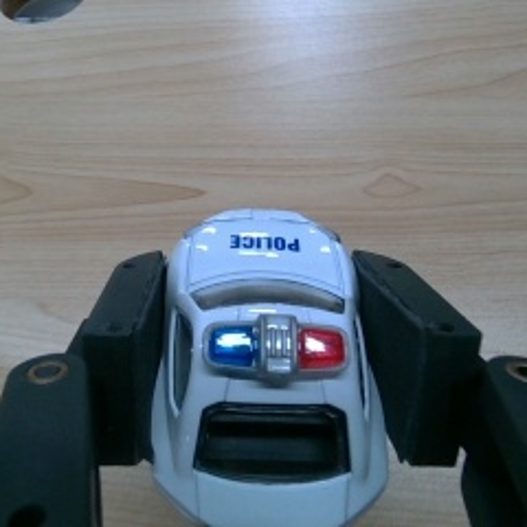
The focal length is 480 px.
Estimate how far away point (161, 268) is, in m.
0.096
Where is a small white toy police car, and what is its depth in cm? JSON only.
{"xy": [271, 429], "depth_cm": 7.3}
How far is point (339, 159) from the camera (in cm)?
19.4
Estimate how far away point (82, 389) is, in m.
0.064
